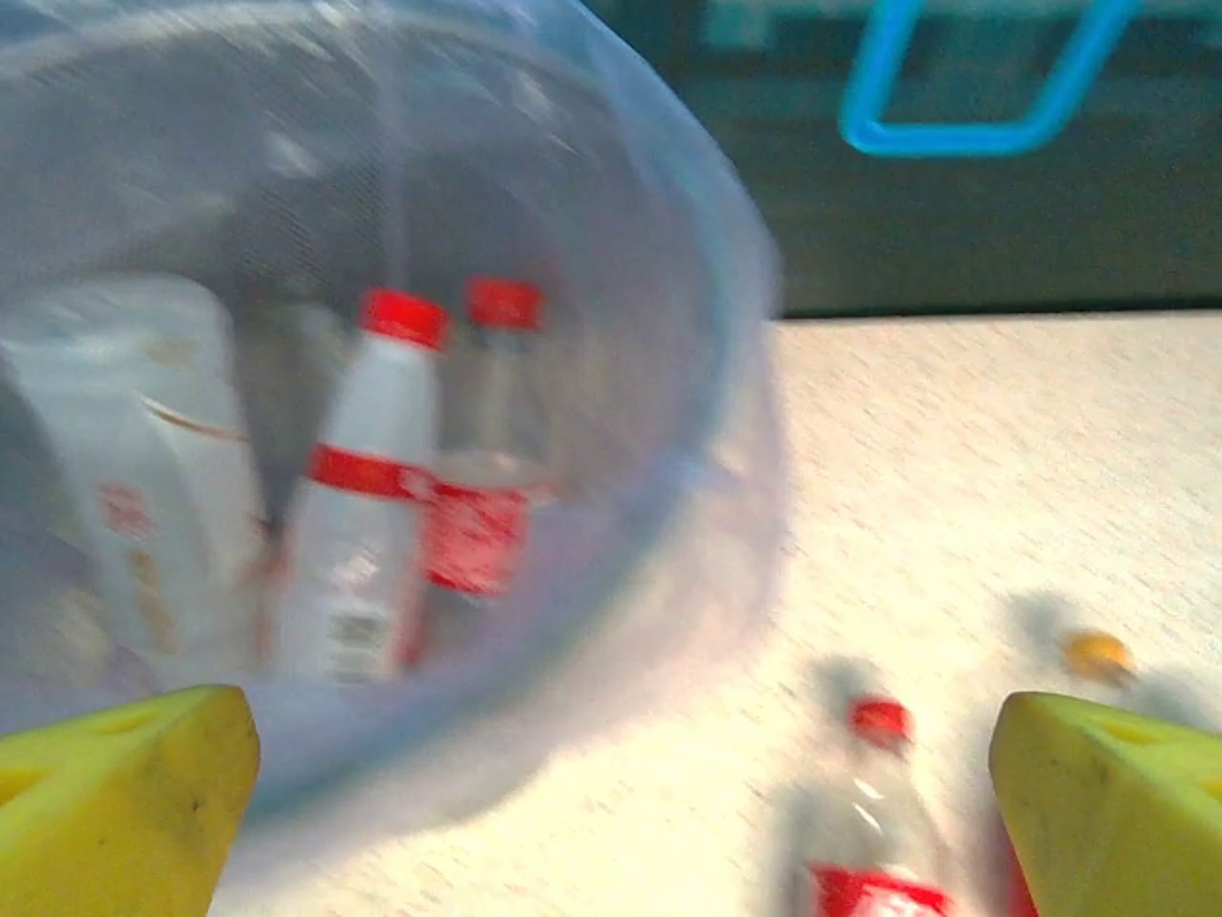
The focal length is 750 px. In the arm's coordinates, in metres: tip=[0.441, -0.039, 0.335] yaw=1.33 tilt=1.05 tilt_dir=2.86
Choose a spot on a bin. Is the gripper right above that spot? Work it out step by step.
Bin: at (711, 383)
Where the gripper would land: (573, 884)
Error right in the picture ≈ 0.021 m
Error up in the picture ≈ 0.078 m
Picture right, in the arm's axes = (cos(yaw), sin(yaw)) = (cos(1.33), sin(1.33)) = (0.238, 0.971)
Picture up, in the arm's axes = (-sin(yaw), cos(yaw)) = (-0.971, 0.238)
Move = error right * picture right + error up * picture up = 0.021 * (0.238, 0.971) + 0.078 * (-0.971, 0.238) = (-0.071, 0.039) m
Goal = tip + move = (0.441, -0.039) + (-0.071, 0.039) = (0.370, 0.000) m
Length of the move = sqrt((-0.071)^2 + 0.039^2) = 0.081 m
Lined up (within 0.02 m)? 0.081 >= 0.02, so no
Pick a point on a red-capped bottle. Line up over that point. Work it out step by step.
Red-capped bottle: at (869, 831)
Where the gripper would land: (573, 884)
Error right in the picture ≈ 0.133 m
Error up in the picture ≈ 0.020 m
Picture right, in the arm's axes = (cos(yaw), sin(yaw)) = (cos(1.33), sin(1.33)) = (0.238, 0.971)
Picture up, in the arm's axes = (-sin(yaw), cos(yaw)) = (-0.971, 0.238)
Move = error right * picture right + error up * picture up = 0.133 * (0.238, 0.971) + 0.020 * (-0.971, 0.238) = (0.012, 0.134) m
Goal = tip + move = (0.441, -0.039) + (0.012, 0.134) = (0.453, 0.095) m
Length of the move = sqrt(0.012^2 + 0.134^2) = 0.135 m
Lined up before the move (within 0.02 m)? 0.135 >= 0.02, so no
